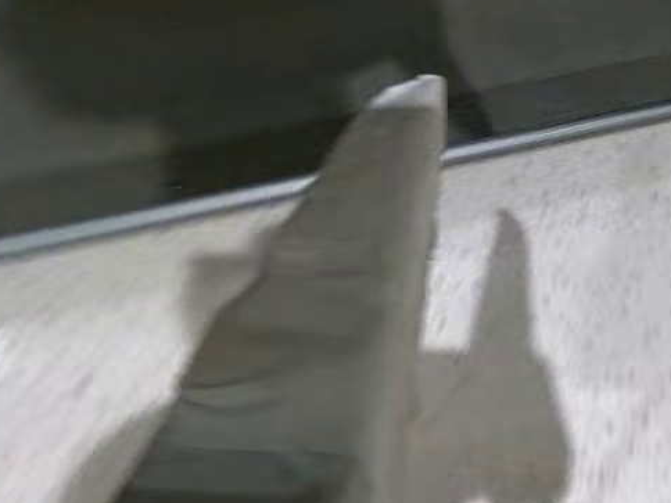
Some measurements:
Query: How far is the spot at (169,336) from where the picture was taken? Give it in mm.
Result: Looking through the camera, the spot at (169,336) is about 325 millimetres away.
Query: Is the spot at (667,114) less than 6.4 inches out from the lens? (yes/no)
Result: No.
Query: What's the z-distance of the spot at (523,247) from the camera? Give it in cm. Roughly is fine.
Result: In camera coordinates, the spot at (523,247) has a depth of 33 centimetres.
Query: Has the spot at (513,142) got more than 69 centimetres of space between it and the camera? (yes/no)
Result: No.
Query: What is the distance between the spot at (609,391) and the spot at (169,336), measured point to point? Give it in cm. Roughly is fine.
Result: The actual distance between the spot at (609,391) and the spot at (169,336) is close to 15 centimetres.
